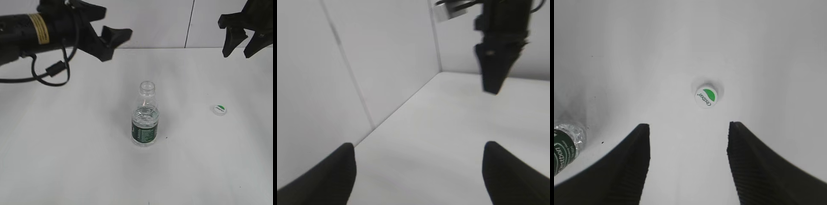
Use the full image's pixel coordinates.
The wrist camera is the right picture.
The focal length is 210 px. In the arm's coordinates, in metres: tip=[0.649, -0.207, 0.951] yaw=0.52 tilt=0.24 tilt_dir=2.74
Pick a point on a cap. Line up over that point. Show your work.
Cap: at (706, 96)
Going straight down, the gripper lands at: (705, 85)
Offset right in the picture ≈ 0.001 m
Offset up in the picture ≈ -0.016 m
Picture right, in the arm's axes = (cos(yaw), sin(yaw)) = (cos(0.52), sin(0.52)) = (0.868, 0.497)
Picture up, in the arm's axes = (-sin(yaw), cos(yaw)) = (-0.497, 0.868)
Move = offset right × picture right + offset up × picture up = 0.001 × (0.868, 0.497) + (-0.016) × (-0.497, 0.868) = (0.009, -0.013) m
Target = tip + move = (0.649, -0.207) + (0.009, -0.013) = (0.658, -0.220) m
Distance to move = √(0.009² + (-0.013)²) = 0.016 m
Lined up before the move (within 0.02 m)? 0.016 < 0.02, so yes
